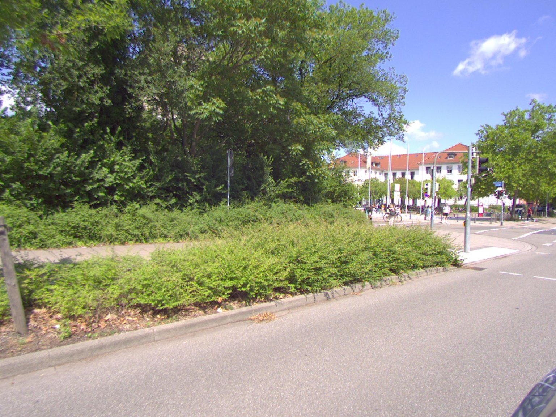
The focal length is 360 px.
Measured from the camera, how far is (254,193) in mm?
15054

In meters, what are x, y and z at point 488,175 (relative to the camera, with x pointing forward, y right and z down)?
(40.40, 23.01, -3.45)

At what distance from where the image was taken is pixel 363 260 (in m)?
6.89

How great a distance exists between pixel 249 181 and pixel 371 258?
8869 millimetres

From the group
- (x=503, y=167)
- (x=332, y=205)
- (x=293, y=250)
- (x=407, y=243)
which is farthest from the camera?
(x=503, y=167)

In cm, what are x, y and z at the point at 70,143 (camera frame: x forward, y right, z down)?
(1001, -595, -180)

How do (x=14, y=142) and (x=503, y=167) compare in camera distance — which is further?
(x=503, y=167)

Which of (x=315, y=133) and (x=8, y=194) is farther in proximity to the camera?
(x=315, y=133)

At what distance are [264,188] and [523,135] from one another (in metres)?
33.9

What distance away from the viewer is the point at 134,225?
10.2m

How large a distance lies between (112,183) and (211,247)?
261 inches

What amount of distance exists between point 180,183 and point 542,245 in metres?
15.5

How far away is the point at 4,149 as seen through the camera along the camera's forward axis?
8.87 meters

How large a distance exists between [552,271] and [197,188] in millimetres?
11043

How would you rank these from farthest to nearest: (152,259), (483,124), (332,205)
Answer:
(483,124)
(332,205)
(152,259)

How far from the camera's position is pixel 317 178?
59.8ft

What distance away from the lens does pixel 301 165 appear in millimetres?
16573

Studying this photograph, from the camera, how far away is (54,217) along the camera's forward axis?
9399mm

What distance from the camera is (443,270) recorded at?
8.85 m

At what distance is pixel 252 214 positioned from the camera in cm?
1330

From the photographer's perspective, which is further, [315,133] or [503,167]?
[503,167]

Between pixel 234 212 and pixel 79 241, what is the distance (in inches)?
200

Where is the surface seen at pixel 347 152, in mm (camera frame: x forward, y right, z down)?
(24755, 4700, -3689)
